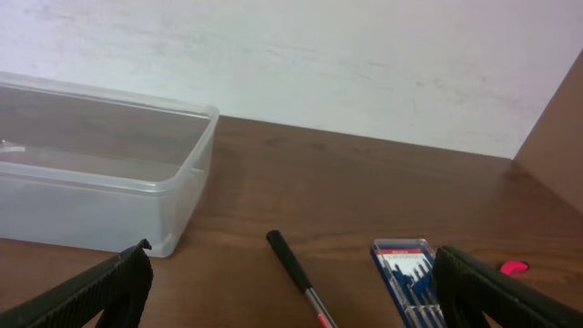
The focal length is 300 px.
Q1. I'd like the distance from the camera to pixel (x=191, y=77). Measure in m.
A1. 0.540

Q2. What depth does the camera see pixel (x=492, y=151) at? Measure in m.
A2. 0.653

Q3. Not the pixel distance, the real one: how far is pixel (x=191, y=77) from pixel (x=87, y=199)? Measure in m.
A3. 0.352

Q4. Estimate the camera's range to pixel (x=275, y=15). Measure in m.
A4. 0.488

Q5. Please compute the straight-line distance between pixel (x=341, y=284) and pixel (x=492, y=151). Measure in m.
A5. 0.554

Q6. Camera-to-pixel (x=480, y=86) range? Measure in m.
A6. 0.576

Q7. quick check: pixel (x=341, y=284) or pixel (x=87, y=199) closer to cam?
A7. pixel (x=87, y=199)

